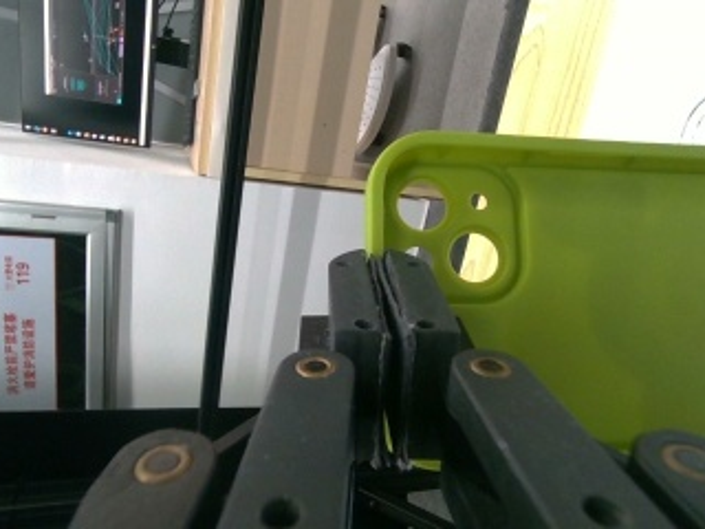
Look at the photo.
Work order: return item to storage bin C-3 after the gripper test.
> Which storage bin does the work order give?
The work order gives bin C-3.
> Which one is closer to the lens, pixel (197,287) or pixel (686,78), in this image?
Pixel (686,78)
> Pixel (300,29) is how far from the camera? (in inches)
46.2 inches
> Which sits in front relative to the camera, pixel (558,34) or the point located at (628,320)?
The point located at (628,320)
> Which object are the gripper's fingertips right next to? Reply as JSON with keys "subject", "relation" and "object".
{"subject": "gripper fingertips", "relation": "next to", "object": "green phone case"}
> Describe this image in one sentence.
A black gripper with its fingers together is at the edge of a green phone case, with a monitor, a framed sign with red text and a light wood surface in the background, all seen sideways.
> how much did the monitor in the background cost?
Can't tell, the photo doesn't show its price.
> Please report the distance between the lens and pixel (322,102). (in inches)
49.7 inches
